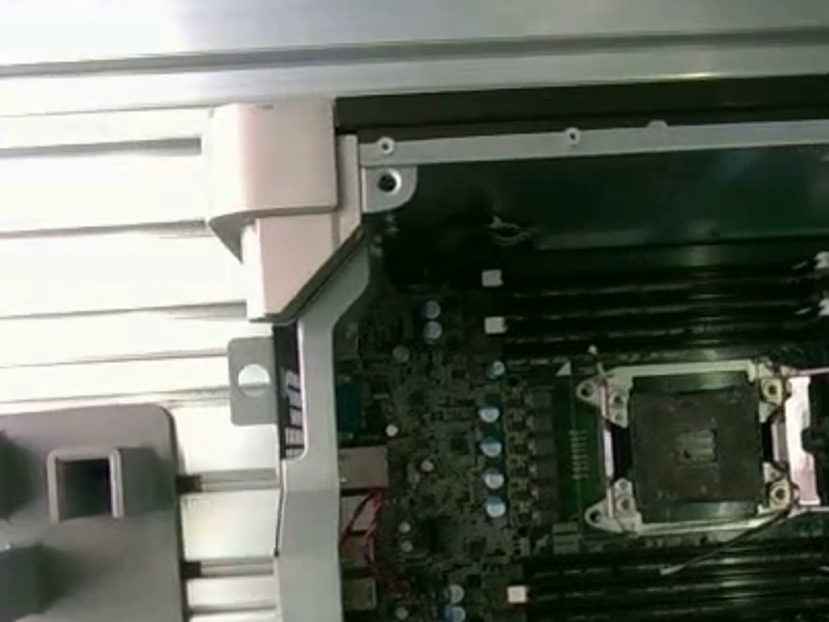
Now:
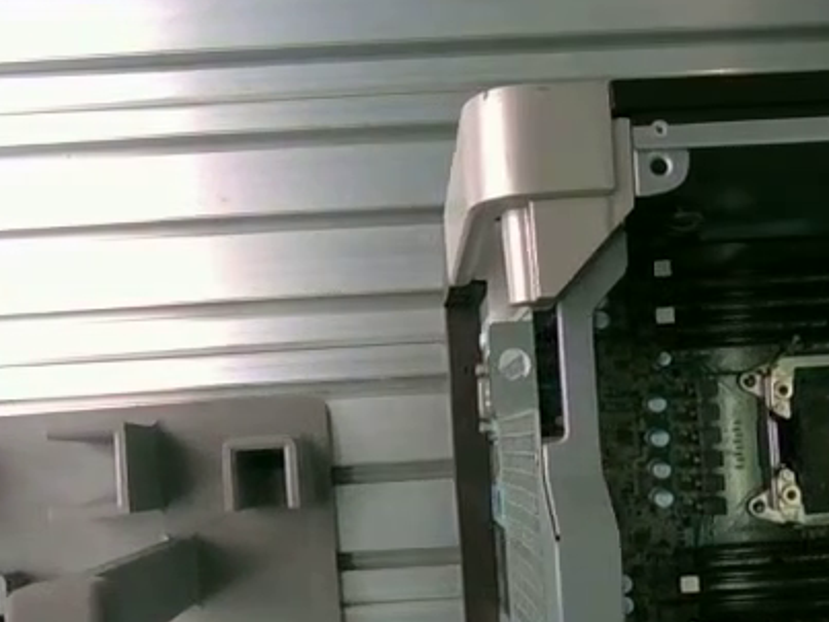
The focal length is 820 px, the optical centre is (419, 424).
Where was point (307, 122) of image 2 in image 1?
[154, 132]
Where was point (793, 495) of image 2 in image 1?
[627, 504]
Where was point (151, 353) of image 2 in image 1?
out of view
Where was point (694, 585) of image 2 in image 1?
[521, 595]
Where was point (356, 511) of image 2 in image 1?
[202, 520]
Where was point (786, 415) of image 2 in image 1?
[623, 424]
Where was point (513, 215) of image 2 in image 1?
[247, 231]
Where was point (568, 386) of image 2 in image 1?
[308, 401]
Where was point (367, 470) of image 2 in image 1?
[214, 479]
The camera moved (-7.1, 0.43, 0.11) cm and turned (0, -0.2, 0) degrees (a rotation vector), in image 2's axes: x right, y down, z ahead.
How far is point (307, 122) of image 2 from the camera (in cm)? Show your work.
Same point in image 1: (154, 132)
Lens distortion: small
Corrected for the turn = (154, 132) rotated by (0, 0.2, 0) degrees = (157, 132)
Disparity in x = 157 - 307 = -150 px
Pixels from centre = 157 - 419 = -262 px
Depth = (focal length * move right - pixels from centre * move ahead) / disparity = (820 * (-7.1) - (-262) * 0.11) / (-150) = (-5822 - (-28.82)) / (-150) = -5793.18 / (-150) = 38.6 cm
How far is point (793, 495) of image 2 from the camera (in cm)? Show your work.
Same point in image 1: (627, 504)
Lens distortion: small
Corrected for the turn = (627, 504) rotated by (0, 0.2, 0) degrees = (630, 504)
Disparity in x = 630 - 793 = -163 px
Pixels from centre = 630 - 419 = 211 px
Depth = (focal length * move right - pixels from centre * move ahead) / disparity = (820 * (-7.1) - 211 * 0.11) / (-163) = (-5822 - 23.21) / (-163) = -5845.21 / (-163) = 35.9 cm
